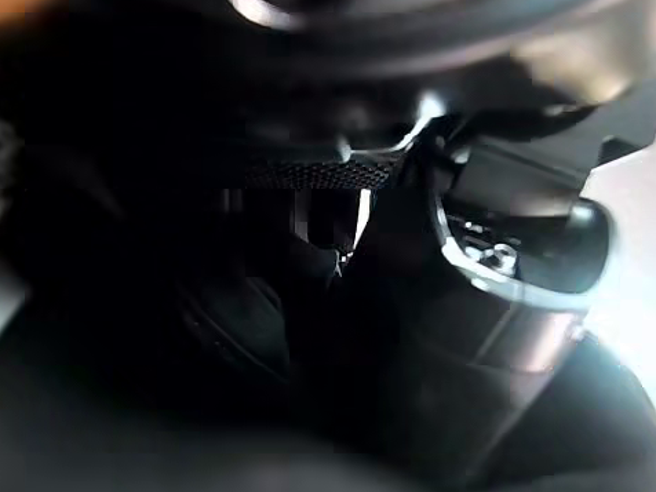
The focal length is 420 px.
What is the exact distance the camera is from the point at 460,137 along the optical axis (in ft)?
0.225

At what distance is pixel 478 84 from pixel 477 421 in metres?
0.057

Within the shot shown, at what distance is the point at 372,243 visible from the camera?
0.263ft

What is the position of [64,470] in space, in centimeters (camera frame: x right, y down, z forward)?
(-4.6, 3.9, 6.9)

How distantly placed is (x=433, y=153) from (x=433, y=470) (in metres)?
0.059

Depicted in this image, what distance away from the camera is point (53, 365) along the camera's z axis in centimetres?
8.9

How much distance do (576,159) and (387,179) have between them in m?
0.030

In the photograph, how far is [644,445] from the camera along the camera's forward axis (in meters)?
0.085

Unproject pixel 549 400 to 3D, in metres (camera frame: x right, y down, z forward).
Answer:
(0.046, 0.032, 0.088)

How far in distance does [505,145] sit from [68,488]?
0.291 ft

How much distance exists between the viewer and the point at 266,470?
0.071 meters

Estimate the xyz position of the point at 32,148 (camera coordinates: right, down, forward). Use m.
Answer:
(-0.057, -0.019, 0.080)

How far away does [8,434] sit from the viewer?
71 millimetres

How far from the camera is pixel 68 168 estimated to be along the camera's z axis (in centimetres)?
8.2

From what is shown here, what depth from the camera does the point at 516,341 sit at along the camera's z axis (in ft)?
0.223

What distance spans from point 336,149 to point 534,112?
0.031 metres

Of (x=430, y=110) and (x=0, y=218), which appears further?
(x=0, y=218)

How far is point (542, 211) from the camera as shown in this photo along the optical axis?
0.246 feet

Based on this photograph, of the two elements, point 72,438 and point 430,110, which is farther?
point 72,438

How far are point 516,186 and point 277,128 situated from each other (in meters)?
0.041
